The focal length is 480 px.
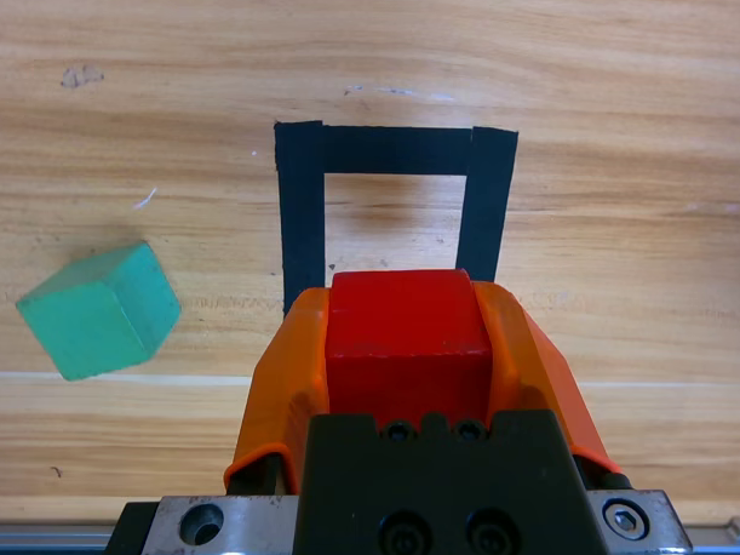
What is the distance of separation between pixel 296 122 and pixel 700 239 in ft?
0.64

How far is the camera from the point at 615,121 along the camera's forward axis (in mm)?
199

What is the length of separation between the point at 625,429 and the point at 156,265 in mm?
269

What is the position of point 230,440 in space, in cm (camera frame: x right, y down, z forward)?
(-7.9, 9.3, 27.0)

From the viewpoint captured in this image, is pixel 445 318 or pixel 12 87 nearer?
pixel 445 318

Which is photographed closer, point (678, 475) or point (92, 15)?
point (92, 15)

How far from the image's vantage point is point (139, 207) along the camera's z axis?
212 mm

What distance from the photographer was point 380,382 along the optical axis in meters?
0.11

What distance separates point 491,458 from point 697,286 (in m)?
0.22

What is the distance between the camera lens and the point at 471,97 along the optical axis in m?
0.19

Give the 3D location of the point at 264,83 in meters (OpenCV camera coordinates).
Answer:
(-0.042, -0.078, 0.191)

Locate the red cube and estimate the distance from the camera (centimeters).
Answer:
(406,336), 11.4 centimeters

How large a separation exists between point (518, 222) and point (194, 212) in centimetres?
14.7

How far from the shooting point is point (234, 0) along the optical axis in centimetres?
17.8

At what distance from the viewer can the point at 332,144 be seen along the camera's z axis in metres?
0.20

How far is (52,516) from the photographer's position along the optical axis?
29.4 cm

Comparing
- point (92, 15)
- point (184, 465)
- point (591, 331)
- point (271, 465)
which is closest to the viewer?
point (271, 465)

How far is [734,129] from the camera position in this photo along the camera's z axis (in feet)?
0.66

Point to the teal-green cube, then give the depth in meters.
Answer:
(98, 313), 0.188 meters

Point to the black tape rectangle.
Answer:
[303,213]
